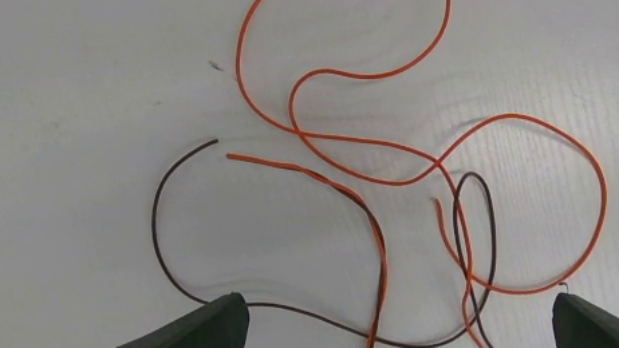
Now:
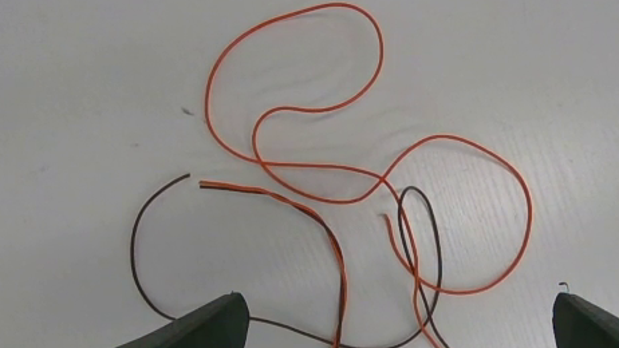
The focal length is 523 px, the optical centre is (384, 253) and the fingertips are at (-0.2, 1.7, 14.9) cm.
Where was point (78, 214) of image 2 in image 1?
[95, 178]
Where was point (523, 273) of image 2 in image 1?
[587, 274]
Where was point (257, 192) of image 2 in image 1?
[291, 168]
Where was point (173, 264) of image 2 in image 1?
[198, 240]
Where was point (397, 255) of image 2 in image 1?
[446, 245]
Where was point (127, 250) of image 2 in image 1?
[148, 223]
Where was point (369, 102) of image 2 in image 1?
[427, 67]
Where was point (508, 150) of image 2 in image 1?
[587, 133]
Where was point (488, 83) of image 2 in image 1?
[572, 50]
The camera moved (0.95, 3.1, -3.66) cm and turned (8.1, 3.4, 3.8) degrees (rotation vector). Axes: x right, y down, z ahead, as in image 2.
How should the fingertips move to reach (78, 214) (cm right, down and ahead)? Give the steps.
Match in image 1: (95, 178)
Lens distortion: small
Without the rotation = (95, 178) rotated by (-8.1, -3.4, -3.8) degrees = (53, 272)
Shift in y = 272 − 214 = 58 px
Pixels from centre = 272 − 253 = 19 px
Depth = (focal length × move down − pixels from centre × move ahead) / shift = (523 × 3.1 − 19 × (-3.66)) / 58 = (1621.3 − (-69.54)) / 58 = 1690.84 / 58 = 29.2 cm
Right of the camera = (x − centre x) × depth / focal length = (78 − 384) × 29.2 / 523 = -17.1 cm
Down from the camera = (y − centre y) × depth / focal length = (214 − 253) × 29.2 / 523 = -2.2 cm
From the fingertips = (right, down, depth) − fingertips = (-17.1, -2.2, 29.2) − (-0.2, 1.7, 14.9) = (-16.9, -3.9, 14.3) cm
Would the fingertips close on that exact spot? no
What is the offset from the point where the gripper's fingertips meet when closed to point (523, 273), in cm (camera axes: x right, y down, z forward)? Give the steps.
Match in image 1: (587, 274)
Lens distortion: small
Without the rotation = (587, 274) rotated by (-8.1, -3.4, -3.8) degrees = (558, 335)
Shift in y = 335 − 273 = 62 px
Pixels from centre = 335 − 253 = 82 px
Depth = (focal length × move down − pixels from centre × move ahead) / shift = (523 × 3.1 − 82 × (-3.66)) / 62 = (1621.3 − (-300.12)) / 62 = 1921.42 / 62 = 31.0 cm
Right of the camera = (x − centre x) × depth / focal length = (523 − 384) × 31.0 / 523 = 8.2 cm
Down from the camera = (y − centre y) × depth / focal length = (273 − 253) × 31.0 / 523 = 1.2 cm
From the fingertips = (right, down, depth) − fingertips = (8.2, 1.2, 31.0) − (-0.2, 1.7, 14.9) = (8.4, -0.5, 16.1) cm
Would the fingertips close on that exact spot? no
